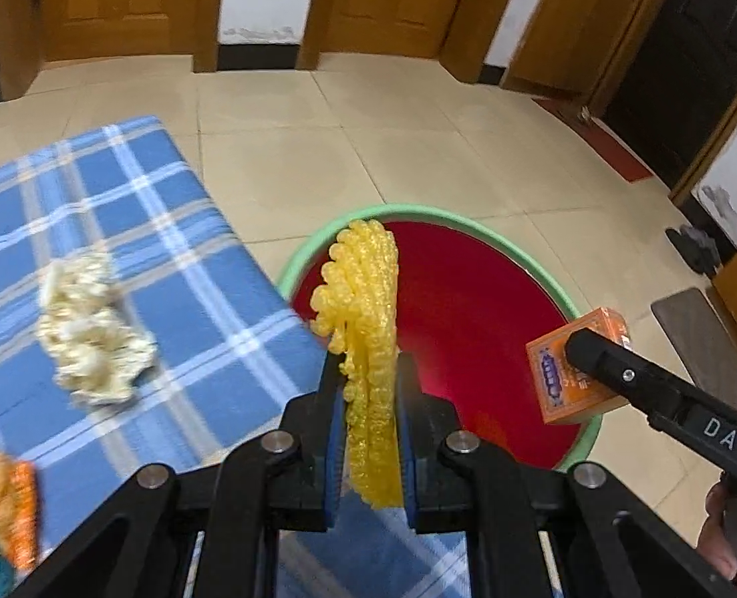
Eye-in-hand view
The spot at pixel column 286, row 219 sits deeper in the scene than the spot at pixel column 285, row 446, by 958 mm.
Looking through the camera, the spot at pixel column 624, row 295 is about 1175 mm away.
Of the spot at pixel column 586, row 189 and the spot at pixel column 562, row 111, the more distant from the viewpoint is the spot at pixel column 562, row 111.
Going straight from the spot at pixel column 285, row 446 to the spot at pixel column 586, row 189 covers 1816 mm.
